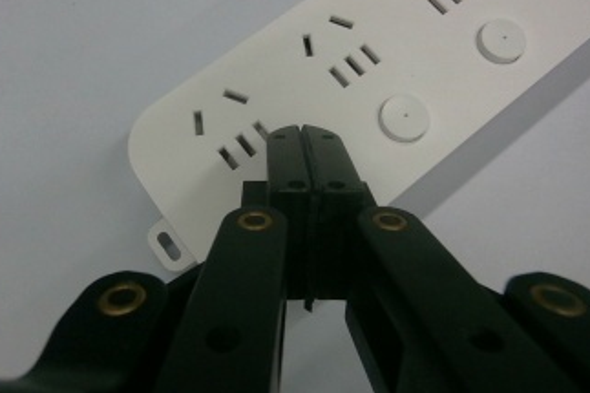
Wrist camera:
I'm curious how wide the round button at column 404, row 121 is.
Maybe 1.4 centimetres.

Find the distance between the round button at column 404, row 121 and the camera.
Approximately 11.8 centimetres.

how far away is the round button at column 404, row 121 from the power strip at column 410, row 50
Roughly 2.5 centimetres.

